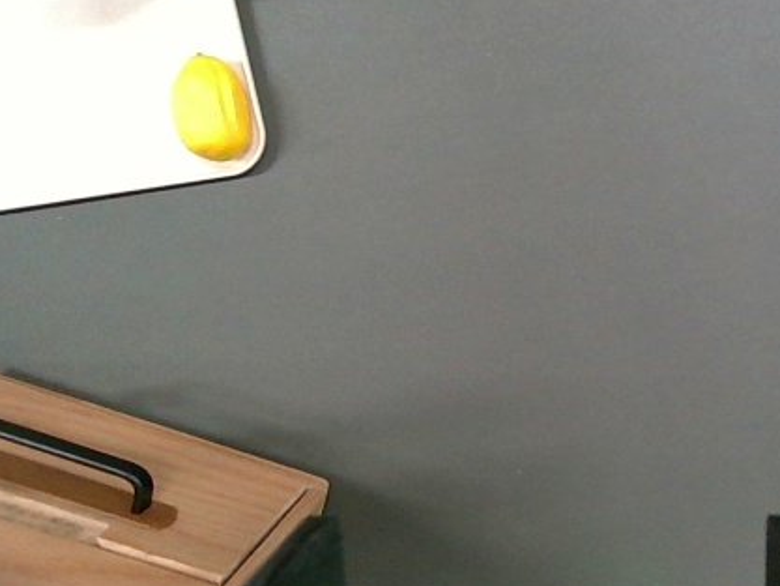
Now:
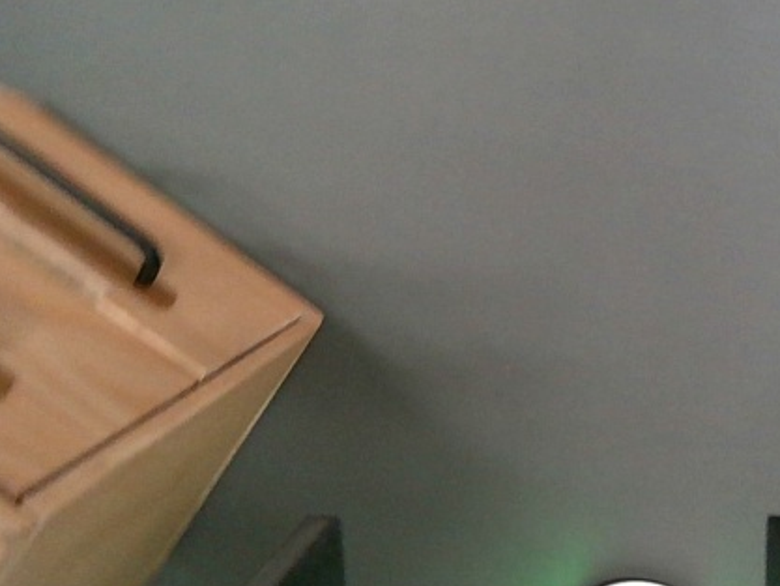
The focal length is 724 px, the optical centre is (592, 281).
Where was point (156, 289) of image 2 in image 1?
[154, 511]
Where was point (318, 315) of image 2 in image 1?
[323, 482]
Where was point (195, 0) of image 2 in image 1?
[120, 228]
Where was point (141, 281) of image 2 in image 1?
[137, 509]
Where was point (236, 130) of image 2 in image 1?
[192, 333]
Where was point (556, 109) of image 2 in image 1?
[482, 215]
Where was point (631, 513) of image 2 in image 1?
[686, 574]
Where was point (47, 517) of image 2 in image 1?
out of view
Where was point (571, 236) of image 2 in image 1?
[536, 327]
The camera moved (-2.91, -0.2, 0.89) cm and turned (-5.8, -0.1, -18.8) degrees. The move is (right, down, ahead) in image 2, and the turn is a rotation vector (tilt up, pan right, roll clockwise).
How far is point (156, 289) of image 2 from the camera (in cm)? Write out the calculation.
Same point in image 1: (154, 511)
Lens distortion: small
Without the rotation = (154, 511) rotated by (5.8, 0.1, 18.8) degrees = (125, 285)
Disparity in x = 125 − 156 = -31 px
Pixels from centre = 125 − 592 = -467 px
Depth = (focal length × move right − pixels from centre × move ahead) ÷ disparity = (724 × (-2.91) − (-467) × 0.89) ÷ (-31) = (-2106.84 − (-415.63)) ÷ (-31) = -1691.21 ÷ (-31) = 54.6 cm
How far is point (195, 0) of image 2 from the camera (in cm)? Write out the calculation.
Same point in image 1: (120, 228)
Lens distortion: small
Without the rotation = (120, 228) rotated by (5.8, 0.1, 18.8) degrees = (166, 1)
Disparity in x = 166 − 195 = -29 px
Pixels from centre = 166 − 592 = -426 px
Depth = (focal length × move right − pixels from centre × move ahead) ÷ disparity = (724 × (-2.91) − (-426) × 0.89) ÷ (-29) = (-2106.84 − (-379.14)) ÷ (-29) = -1727.7 ÷ (-29) = 59.6 cm
